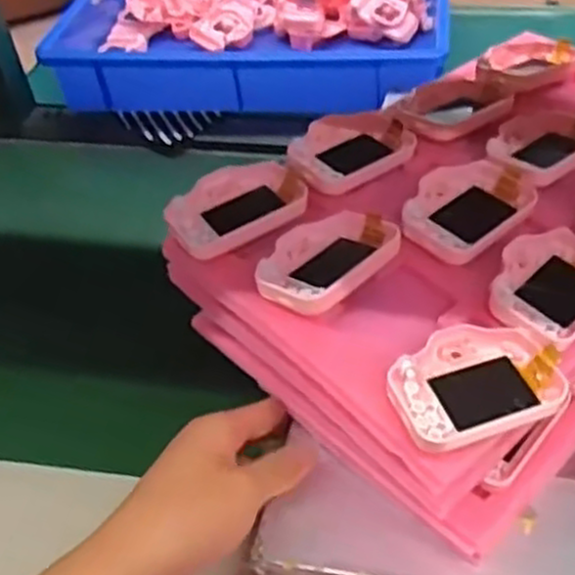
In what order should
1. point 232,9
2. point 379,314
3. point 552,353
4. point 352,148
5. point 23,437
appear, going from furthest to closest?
point 232,9
point 23,437
point 352,148
point 379,314
point 552,353

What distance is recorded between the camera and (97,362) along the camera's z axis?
0.867 meters

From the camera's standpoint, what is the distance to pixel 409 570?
0.413 metres

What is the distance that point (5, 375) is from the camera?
2.662ft

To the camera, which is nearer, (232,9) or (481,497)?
(481,497)

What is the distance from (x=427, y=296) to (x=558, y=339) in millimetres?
75

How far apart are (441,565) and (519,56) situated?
1.317ft

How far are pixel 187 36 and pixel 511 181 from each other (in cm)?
60.5

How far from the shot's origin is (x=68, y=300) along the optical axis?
84.6 centimetres

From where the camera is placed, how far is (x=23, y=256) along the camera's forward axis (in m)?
0.809

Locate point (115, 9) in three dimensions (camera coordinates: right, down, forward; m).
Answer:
(-0.211, -0.343, 0.969)

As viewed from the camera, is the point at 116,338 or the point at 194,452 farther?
the point at 116,338

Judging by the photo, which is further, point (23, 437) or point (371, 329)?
point (23, 437)

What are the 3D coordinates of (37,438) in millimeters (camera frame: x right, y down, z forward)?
(-262, 159, 832)

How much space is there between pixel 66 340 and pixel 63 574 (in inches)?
20.28

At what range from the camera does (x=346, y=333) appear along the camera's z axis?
0.404m

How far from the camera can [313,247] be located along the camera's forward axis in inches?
18.32

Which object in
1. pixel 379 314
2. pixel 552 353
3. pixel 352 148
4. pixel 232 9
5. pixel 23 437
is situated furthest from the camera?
pixel 232 9

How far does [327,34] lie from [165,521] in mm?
695

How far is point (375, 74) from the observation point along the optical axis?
30.78 inches

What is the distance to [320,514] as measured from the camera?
44.4cm

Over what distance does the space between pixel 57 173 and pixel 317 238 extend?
17.98 inches

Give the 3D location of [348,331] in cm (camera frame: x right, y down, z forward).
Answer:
(3.3, 2.4, 40.8)
